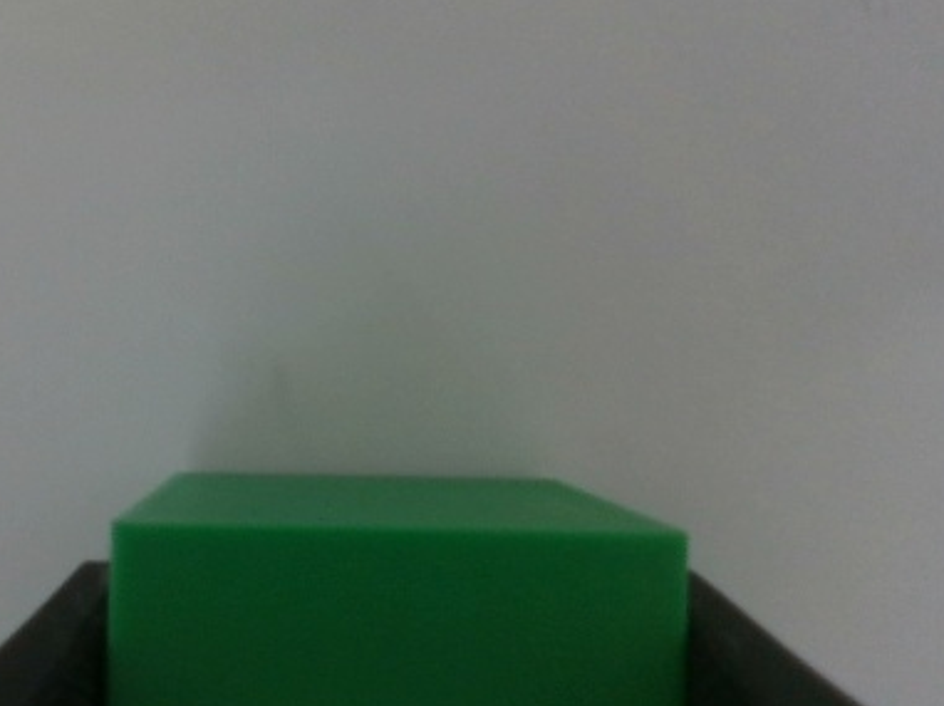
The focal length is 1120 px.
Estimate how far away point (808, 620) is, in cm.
15.8
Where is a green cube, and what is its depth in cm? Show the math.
Position in the image: (402, 637)
Edge pixels: (110, 635), (685, 635)
Span in the image = 685 - 110 = 575 px
True span ≈ 5.2 cm
Distance from the camera = focal length × true span / span in the image = 1120 × 5.2 / 575 = 10.1 cm
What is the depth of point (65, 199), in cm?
14.9
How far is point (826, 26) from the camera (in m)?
0.156
